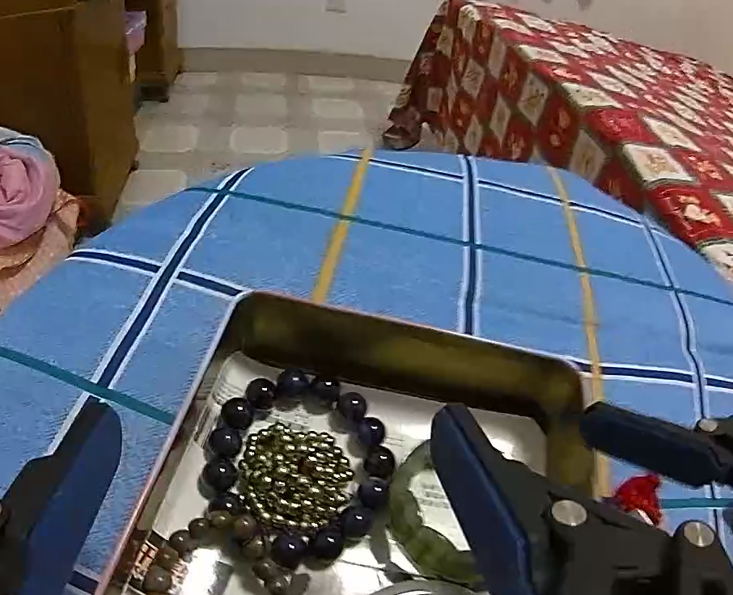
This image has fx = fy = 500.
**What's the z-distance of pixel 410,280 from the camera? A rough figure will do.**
11 in

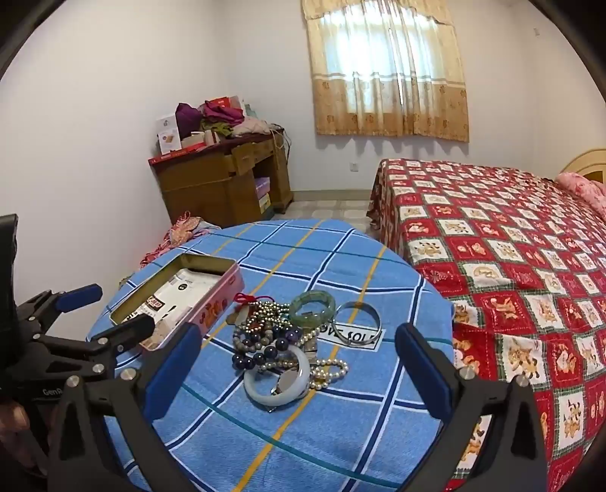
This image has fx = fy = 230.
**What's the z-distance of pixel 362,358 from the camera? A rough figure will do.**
9 in

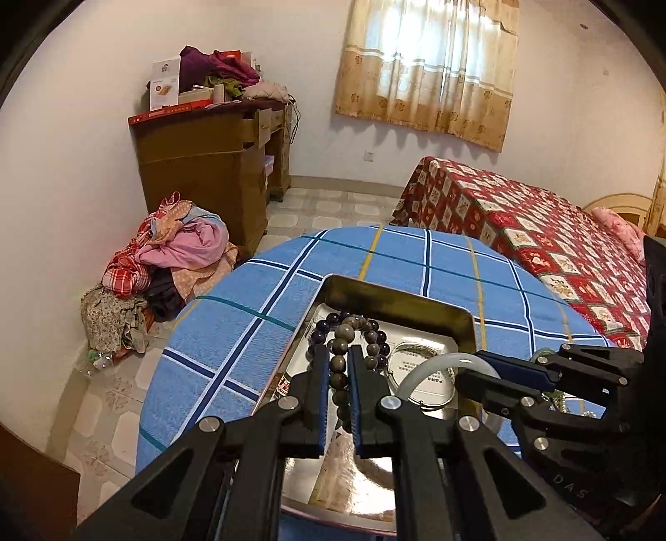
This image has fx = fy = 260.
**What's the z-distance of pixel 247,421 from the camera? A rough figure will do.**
3 in

